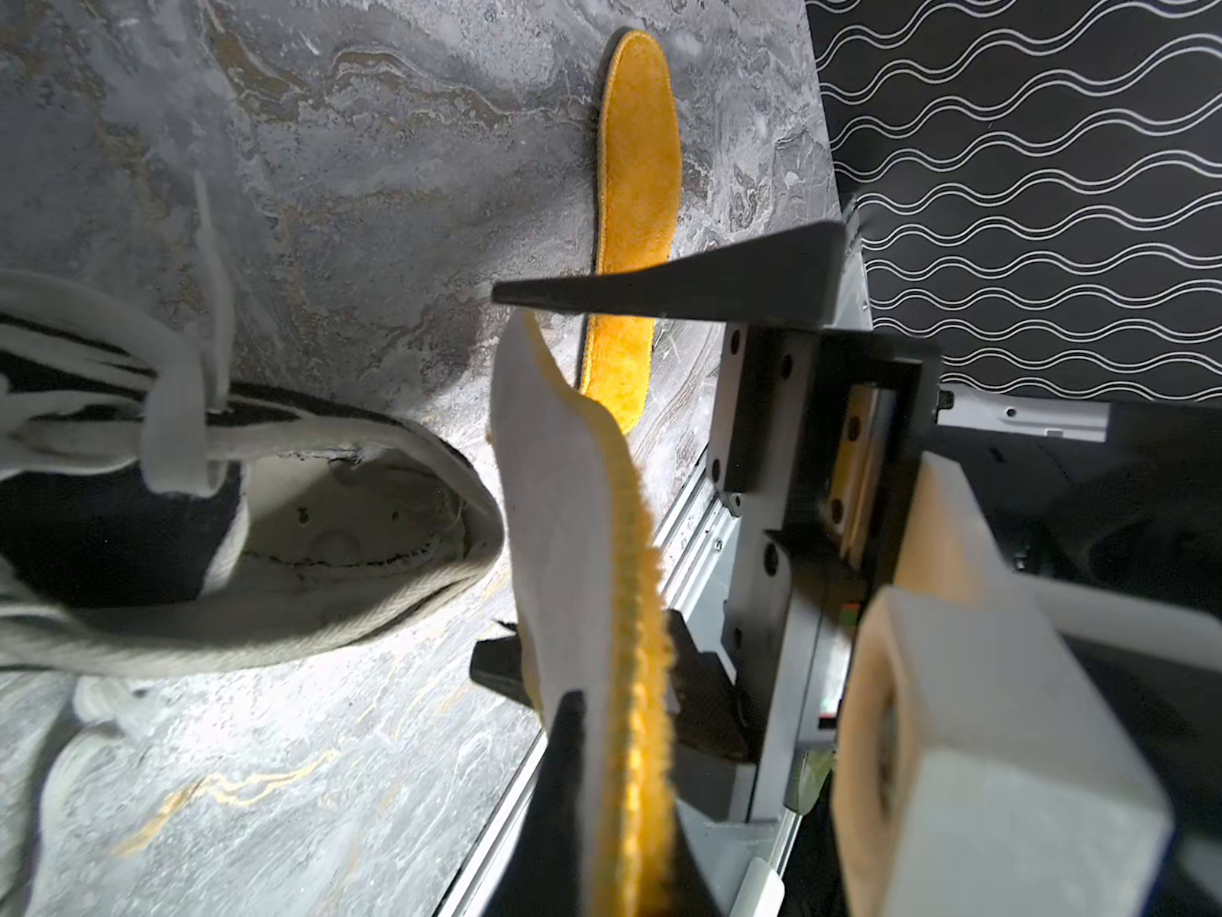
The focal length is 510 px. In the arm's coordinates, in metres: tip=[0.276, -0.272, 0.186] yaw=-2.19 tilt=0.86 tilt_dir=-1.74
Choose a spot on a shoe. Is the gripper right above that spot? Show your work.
Shoe: pixel (142, 517)
Spot straight below the gripper: (607, 724)
Gap right in the picture: about -0.053 m
Gap up in the picture: about 0.026 m
Picture right, in the arm's axes = (cos(yaw), sin(yaw)) = (cos(-2.19), sin(-2.19)) = (-0.580, -0.814)
Picture up, in the arm's axes = (-sin(yaw), cos(yaw)) = (0.814, -0.580)
Move = gap right * picture right + gap up * picture up = -0.053 * (-0.580, -0.814) + 0.026 * (0.814, -0.580) = (0.052, 0.028) m
Target = tip + move = (0.276, -0.272) + (0.052, 0.028) = (0.328, -0.244) m
Distance to move = sqrt(0.052^2 + 0.028^2) = 0.059 m
Lined up (within 0.02 m)? 0.059 >= 0.02, so no
